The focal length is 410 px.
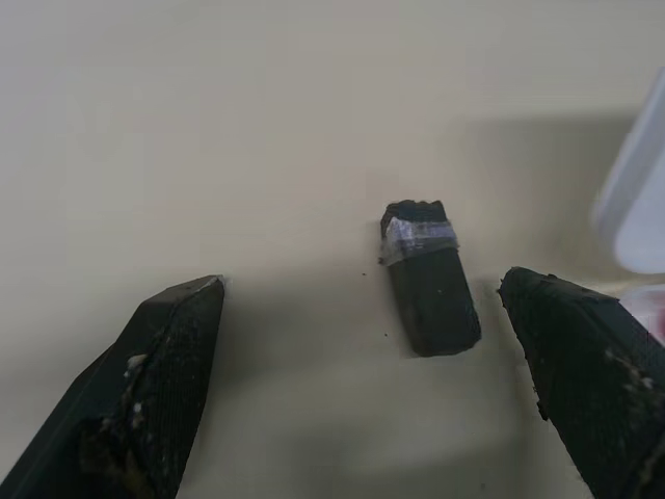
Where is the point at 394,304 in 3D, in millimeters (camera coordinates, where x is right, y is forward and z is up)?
(17, 111, -14)

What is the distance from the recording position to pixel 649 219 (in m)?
0.093

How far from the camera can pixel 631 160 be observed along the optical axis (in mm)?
86

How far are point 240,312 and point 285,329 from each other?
0.012 m

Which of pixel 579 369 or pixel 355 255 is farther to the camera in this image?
pixel 355 255

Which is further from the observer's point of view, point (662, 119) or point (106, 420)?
point (662, 119)

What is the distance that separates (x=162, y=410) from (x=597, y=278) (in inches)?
4.59

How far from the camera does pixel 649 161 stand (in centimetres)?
8.4

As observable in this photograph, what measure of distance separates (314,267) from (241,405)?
0.040 meters

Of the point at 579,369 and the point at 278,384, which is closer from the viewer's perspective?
the point at 579,369

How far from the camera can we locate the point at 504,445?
95 millimetres

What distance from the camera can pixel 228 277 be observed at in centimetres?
10.9

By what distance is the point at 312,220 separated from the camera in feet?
0.394

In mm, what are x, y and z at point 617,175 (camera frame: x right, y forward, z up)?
(63, 89, 17)

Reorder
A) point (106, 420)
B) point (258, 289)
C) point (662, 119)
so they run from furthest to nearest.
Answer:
point (258, 289)
point (662, 119)
point (106, 420)

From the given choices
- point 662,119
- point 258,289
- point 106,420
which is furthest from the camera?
point 258,289

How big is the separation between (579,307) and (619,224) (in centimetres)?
3.3

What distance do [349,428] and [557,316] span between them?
2.02 inches

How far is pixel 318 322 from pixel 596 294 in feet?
0.204

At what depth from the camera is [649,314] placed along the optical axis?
0.359 feet

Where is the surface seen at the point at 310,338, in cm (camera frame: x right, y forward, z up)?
(-0.6, 10.4, -2.2)

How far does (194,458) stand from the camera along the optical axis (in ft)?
0.287

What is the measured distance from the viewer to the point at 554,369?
0.078m
